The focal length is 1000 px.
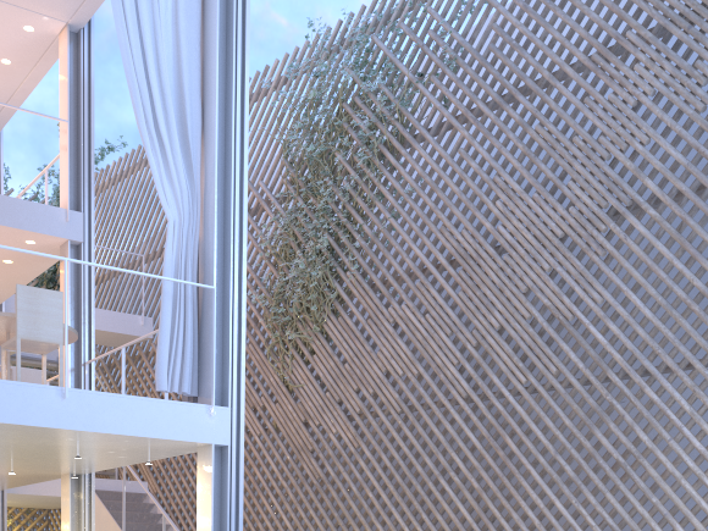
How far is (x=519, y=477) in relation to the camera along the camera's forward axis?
538 cm

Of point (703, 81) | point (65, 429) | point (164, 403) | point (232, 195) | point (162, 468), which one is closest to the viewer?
point (65, 429)

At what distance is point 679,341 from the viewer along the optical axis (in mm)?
4899

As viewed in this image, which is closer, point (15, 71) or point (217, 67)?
point (217, 67)

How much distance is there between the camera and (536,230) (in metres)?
5.71

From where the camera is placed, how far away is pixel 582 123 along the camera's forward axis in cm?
573

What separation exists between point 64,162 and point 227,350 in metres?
2.35

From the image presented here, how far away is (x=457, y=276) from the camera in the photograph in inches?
239

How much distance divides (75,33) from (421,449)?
10.2ft

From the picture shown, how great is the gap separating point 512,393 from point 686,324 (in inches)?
42.2

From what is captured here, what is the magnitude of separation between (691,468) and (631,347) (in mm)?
687

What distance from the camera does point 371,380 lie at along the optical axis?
644cm

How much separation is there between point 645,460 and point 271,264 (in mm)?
3394

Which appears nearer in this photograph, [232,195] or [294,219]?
[232,195]

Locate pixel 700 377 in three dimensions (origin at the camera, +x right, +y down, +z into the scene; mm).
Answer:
(1994, 618, 6056)

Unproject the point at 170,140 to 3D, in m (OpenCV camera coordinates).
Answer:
(-0.78, -0.49, 4.81)

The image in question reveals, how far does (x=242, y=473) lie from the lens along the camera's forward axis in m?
4.49

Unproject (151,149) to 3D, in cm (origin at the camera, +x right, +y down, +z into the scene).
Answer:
(-86, -45, 476)

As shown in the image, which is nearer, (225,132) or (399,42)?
(225,132)

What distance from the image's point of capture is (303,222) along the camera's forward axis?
7156mm

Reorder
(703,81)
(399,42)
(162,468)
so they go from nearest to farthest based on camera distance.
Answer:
(703,81)
(399,42)
(162,468)

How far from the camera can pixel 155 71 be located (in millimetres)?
4855

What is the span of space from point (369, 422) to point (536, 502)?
151 centimetres
